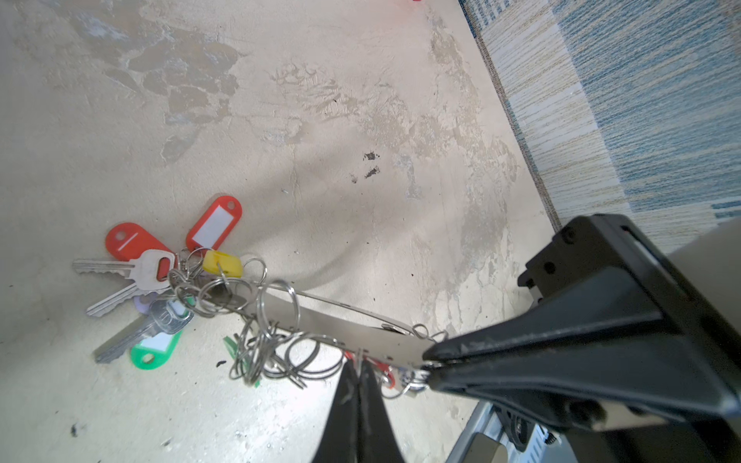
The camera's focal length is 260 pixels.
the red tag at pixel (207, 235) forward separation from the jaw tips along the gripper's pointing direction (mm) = 113
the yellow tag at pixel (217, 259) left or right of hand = left
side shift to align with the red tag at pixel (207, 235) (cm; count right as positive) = -11.1
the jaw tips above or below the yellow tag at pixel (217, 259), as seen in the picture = below
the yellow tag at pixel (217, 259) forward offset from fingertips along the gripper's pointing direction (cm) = 9.8
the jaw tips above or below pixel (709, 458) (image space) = above
